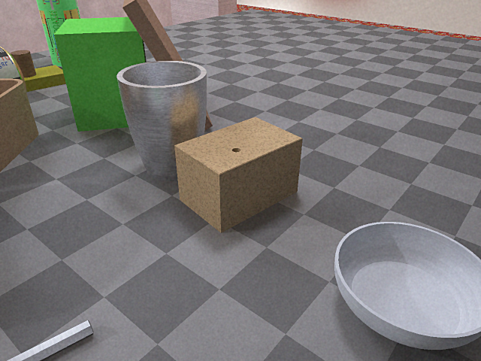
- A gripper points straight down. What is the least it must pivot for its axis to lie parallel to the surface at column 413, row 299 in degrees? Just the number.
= 90
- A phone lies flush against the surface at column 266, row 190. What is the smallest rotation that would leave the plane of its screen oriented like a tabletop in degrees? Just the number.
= 90
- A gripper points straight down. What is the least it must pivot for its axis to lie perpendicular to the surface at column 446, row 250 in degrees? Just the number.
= 76
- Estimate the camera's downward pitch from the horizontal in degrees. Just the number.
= 33
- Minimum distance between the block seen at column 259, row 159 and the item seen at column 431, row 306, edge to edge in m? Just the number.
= 0.072
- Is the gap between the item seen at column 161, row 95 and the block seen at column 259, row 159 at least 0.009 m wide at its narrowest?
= Yes.
